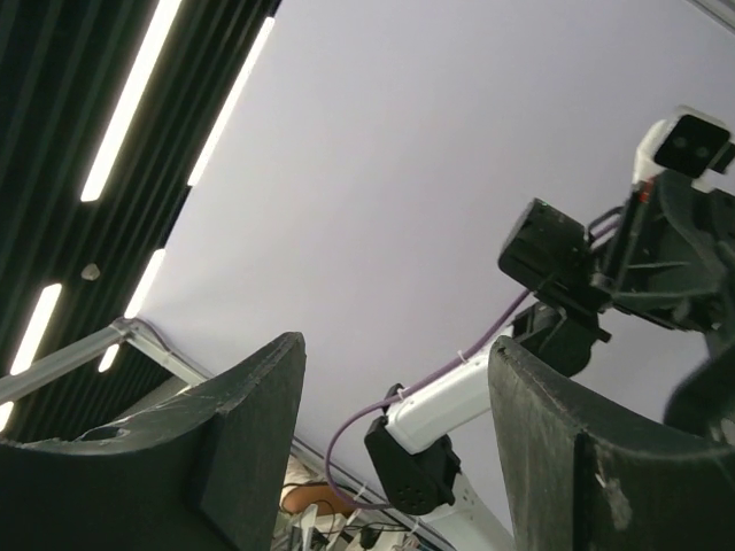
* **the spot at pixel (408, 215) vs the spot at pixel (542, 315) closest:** The spot at pixel (542, 315).
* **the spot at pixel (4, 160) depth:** 2.0 m.
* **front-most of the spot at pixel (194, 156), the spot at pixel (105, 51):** The spot at pixel (105, 51).
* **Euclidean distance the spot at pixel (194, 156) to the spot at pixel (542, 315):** 3.0 m.
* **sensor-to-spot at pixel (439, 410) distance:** 0.5 m.
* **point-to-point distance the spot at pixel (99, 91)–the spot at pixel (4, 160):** 0.5 m.
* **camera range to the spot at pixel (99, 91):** 2.2 m.
